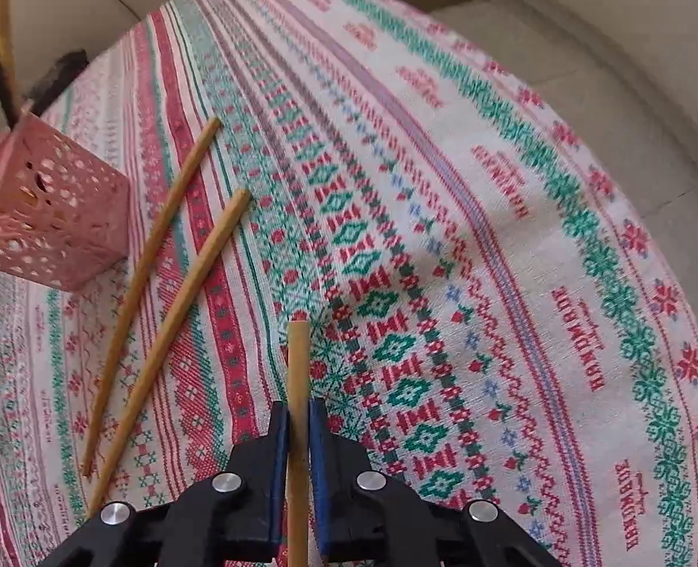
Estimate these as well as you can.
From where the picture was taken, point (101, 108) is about 10.5 in away.
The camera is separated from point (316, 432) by 3.9 in.
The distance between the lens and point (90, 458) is 5.8 in.
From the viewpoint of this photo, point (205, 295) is 6.2 in away.
